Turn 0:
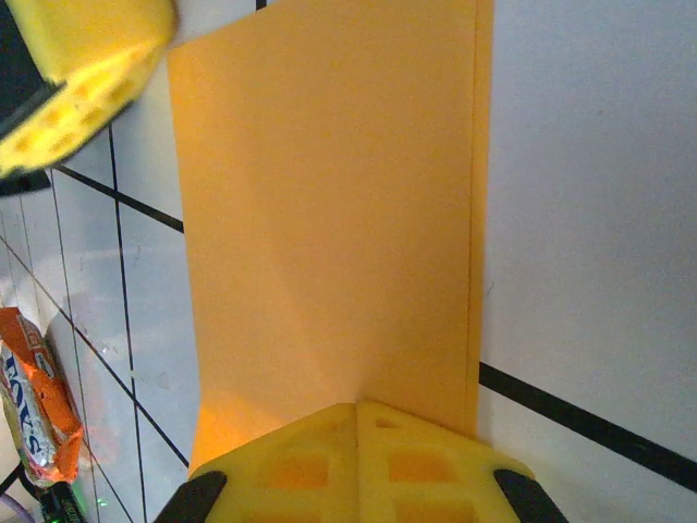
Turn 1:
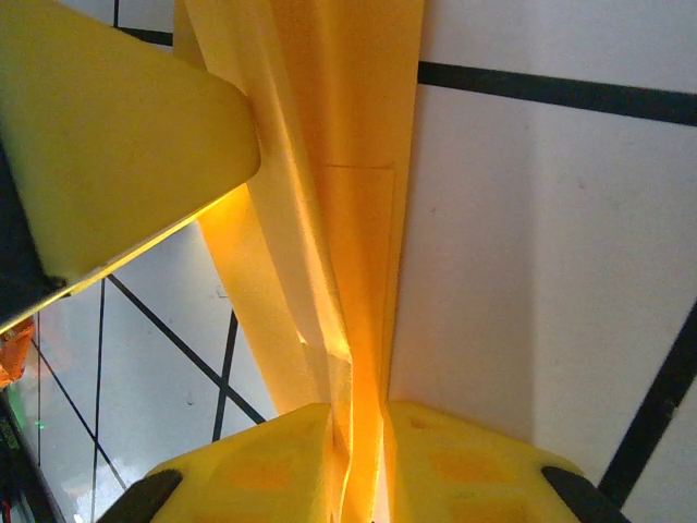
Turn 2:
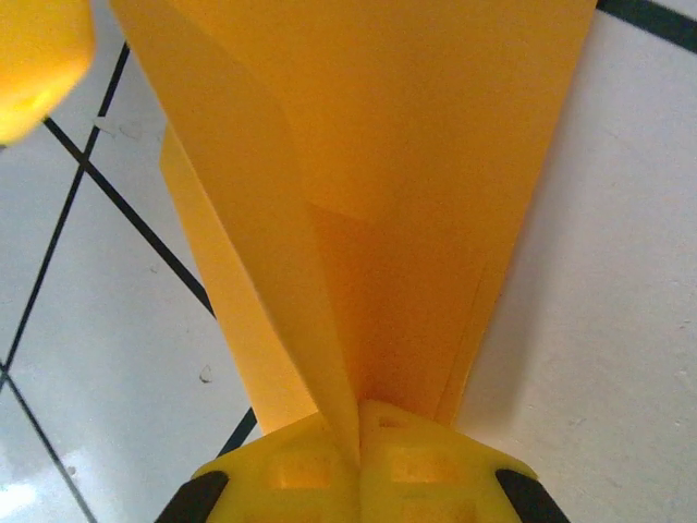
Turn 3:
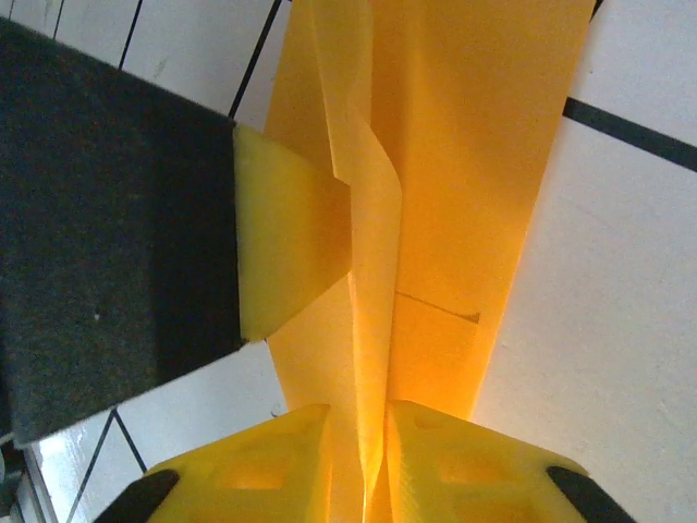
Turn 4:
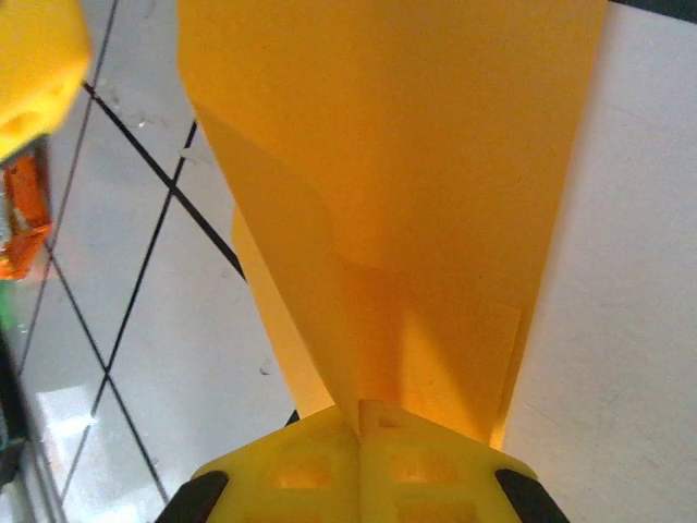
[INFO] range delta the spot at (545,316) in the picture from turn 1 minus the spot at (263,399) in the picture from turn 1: -5.4 centimetres.
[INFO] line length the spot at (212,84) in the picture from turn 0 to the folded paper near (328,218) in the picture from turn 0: 5.0 centimetres.
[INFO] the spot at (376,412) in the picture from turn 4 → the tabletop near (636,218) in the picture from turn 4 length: 5.8 centimetres.
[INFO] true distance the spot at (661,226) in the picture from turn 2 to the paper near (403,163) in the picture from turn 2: 4.5 centimetres.
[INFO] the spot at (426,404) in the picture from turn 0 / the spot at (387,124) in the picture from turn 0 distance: 5.0 centimetres.
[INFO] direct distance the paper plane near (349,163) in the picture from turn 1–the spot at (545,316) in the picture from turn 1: 4.8 centimetres.
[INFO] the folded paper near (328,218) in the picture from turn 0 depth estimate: 8.7 centimetres.
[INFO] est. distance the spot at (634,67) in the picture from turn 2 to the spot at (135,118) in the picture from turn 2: 12.5 centimetres.
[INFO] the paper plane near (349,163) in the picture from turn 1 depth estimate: 9.0 centimetres.
